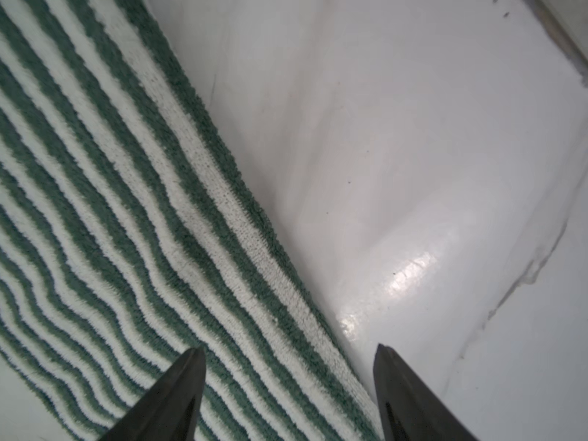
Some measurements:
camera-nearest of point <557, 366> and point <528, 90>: point <528, 90>
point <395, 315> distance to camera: 13.1 cm
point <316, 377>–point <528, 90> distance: 16.3 cm
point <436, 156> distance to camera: 11.0 cm
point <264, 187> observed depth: 12.2 cm
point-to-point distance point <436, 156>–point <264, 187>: 7.9 cm
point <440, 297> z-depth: 12.6 cm
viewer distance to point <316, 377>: 14.3 cm
